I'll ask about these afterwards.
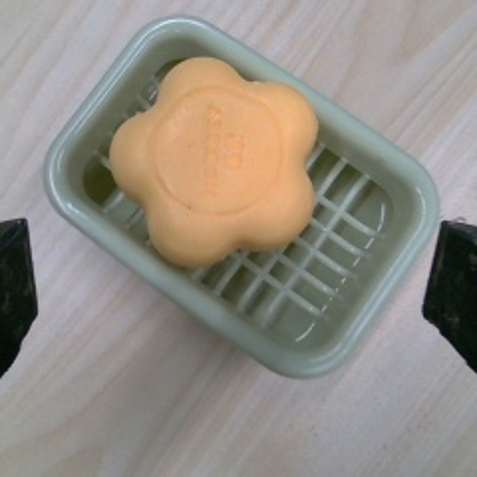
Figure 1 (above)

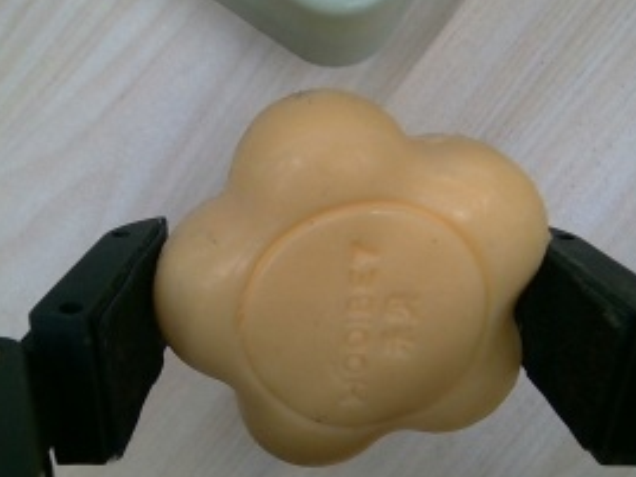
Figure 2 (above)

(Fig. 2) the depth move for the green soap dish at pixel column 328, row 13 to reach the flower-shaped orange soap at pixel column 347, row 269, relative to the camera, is closer
